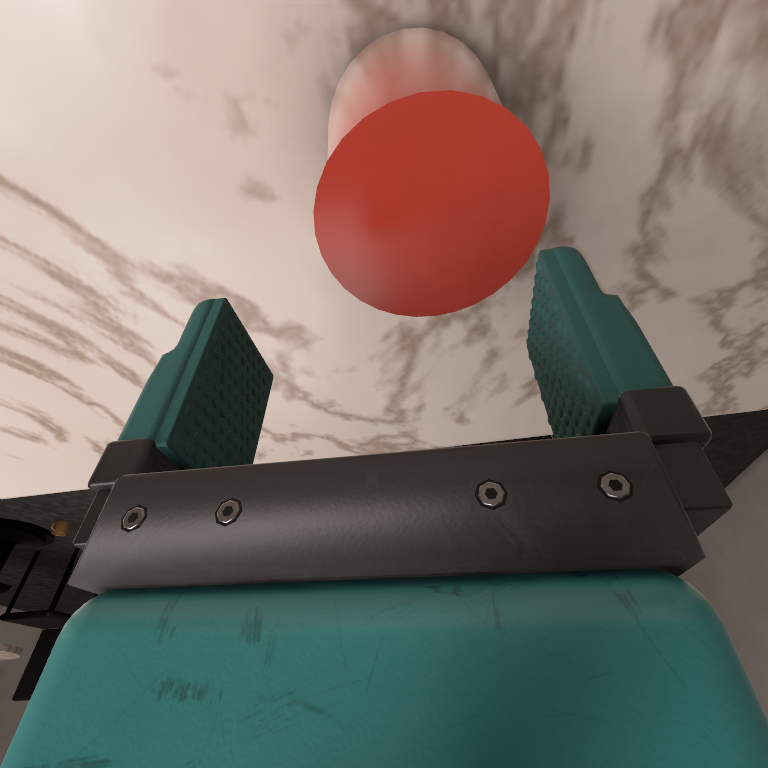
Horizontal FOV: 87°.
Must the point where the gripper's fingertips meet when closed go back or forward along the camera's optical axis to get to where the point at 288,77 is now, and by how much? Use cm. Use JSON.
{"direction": "forward", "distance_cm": 4.8}

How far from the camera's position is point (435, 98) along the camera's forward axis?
111 millimetres

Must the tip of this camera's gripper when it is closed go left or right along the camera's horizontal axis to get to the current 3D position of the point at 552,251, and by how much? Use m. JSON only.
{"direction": "right", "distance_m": 0.044}

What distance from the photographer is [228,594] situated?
0.06m

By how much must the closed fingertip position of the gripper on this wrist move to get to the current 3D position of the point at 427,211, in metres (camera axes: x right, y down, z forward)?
(0.014, -0.038, 0.005)

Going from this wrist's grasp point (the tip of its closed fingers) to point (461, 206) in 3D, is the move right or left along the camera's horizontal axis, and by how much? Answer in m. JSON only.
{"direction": "right", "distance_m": 0.025}

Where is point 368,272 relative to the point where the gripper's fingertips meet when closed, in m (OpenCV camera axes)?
(-0.006, -0.023, 0.023)

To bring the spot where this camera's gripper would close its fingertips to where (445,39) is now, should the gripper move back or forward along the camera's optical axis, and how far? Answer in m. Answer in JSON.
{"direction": "forward", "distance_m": 0.027}

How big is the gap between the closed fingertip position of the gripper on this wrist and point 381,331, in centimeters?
16.8

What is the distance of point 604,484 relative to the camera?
59 millimetres

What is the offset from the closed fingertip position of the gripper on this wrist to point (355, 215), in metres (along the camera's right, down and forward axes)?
(-0.010, -0.037, 0.006)

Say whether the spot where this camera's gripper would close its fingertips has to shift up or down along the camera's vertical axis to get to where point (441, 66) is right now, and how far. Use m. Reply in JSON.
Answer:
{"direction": "up", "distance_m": 0.087}

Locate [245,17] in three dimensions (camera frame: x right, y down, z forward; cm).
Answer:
(-5.6, -14.8, 16.3)

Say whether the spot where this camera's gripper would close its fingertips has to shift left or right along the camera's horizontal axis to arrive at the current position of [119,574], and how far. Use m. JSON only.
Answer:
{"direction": "left", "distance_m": 0.043}

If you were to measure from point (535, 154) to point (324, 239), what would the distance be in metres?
0.07

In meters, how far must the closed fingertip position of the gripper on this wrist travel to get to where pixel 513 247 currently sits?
0.06

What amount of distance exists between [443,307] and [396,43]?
0.332 feet

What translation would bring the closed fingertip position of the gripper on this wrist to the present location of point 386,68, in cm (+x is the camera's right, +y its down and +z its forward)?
(0.0, -9.0, 1.1)

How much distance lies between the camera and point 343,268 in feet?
0.50

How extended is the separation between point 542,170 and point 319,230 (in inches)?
2.93
